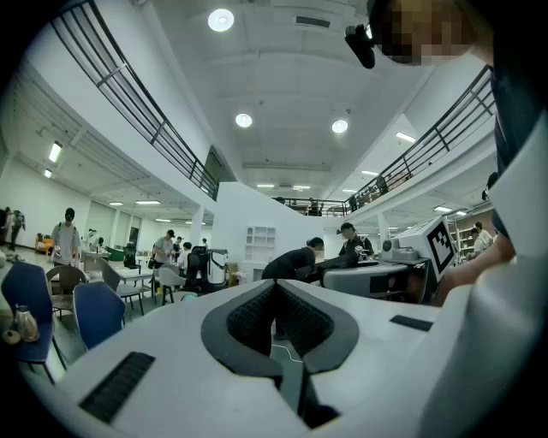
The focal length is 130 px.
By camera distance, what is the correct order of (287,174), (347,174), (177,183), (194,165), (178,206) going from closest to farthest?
1. (177,183)
2. (194,165)
3. (178,206)
4. (347,174)
5. (287,174)

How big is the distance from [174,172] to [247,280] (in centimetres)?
402.1

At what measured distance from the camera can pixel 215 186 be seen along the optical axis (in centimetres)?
567.8

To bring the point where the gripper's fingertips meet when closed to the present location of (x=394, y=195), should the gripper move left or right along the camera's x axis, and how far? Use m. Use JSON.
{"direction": "right", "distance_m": 3.966}

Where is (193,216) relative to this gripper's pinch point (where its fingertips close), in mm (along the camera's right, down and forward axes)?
(-2773, -155, 3898)

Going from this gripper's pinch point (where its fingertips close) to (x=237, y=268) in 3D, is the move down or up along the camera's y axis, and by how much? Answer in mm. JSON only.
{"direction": "down", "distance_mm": 1744}

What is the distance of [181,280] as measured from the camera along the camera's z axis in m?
1.783

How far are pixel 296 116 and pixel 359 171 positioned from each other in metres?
5.169

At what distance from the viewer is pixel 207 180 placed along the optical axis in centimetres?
504.3

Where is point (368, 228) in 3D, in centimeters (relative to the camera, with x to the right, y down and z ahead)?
(584.4, 61.8, 705.9)

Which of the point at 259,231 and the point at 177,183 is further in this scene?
the point at 259,231

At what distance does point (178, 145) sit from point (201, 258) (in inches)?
124.10

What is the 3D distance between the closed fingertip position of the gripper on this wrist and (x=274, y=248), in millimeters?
4798

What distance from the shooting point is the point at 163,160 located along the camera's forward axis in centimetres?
228.1

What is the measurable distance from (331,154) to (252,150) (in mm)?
4321

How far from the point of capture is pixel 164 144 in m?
2.427

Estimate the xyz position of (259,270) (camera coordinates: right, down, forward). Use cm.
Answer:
(-57.1, 186.2, 443.8)

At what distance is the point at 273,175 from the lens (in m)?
8.718

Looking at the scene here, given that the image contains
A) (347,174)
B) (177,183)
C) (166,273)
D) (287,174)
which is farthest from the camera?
(287,174)

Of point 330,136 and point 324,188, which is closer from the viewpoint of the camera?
point 330,136

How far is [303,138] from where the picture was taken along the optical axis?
5.503 m

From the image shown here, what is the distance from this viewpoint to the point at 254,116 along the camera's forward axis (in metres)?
4.507

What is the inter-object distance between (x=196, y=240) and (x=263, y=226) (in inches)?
96.25

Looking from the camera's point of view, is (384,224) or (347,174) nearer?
(384,224)

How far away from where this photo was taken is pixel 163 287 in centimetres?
130.0

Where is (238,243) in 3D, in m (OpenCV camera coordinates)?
(-1.388, 0.932, 4.781)

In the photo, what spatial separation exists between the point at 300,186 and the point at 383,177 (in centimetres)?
577.8
